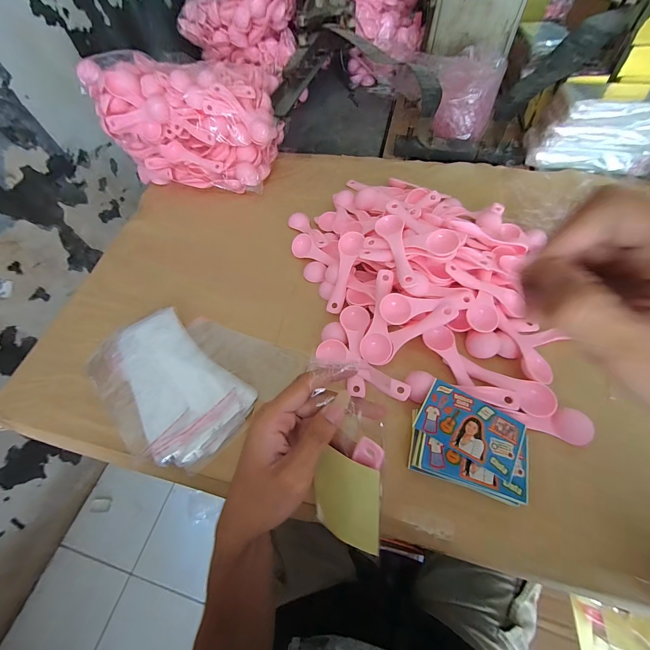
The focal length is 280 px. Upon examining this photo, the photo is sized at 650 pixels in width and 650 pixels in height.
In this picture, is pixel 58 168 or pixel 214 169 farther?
pixel 58 168

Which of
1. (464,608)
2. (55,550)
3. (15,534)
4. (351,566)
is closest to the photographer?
(464,608)

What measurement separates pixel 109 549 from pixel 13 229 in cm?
109.0

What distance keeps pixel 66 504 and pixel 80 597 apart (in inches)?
12.04

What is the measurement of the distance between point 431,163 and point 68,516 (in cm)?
160.6

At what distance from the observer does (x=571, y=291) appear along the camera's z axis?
0.386 ft

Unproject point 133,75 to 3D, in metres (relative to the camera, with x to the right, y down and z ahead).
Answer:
(-0.320, -0.417, 0.476)

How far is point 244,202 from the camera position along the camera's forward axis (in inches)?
20.23

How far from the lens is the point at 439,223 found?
14.62 inches

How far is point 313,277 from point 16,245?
0.878 m

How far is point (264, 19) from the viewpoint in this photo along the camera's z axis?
23.41 inches

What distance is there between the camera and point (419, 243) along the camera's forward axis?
0.340m

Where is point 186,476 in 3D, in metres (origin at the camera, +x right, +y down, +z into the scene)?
(-0.135, 0.148, 0.278)

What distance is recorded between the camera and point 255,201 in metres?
0.514

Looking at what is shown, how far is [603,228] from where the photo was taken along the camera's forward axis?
119mm

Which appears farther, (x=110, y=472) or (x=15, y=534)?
(x=110, y=472)

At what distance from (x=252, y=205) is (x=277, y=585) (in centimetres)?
63.5

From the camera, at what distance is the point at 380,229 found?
362mm

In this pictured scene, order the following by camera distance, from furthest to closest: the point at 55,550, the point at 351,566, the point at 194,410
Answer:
the point at 55,550, the point at 351,566, the point at 194,410

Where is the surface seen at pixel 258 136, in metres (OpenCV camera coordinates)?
(-0.112, -0.318, 0.479)

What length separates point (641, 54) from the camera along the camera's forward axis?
0.458 m

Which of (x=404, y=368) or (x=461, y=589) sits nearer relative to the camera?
(x=404, y=368)

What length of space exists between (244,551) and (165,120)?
2.020 feet
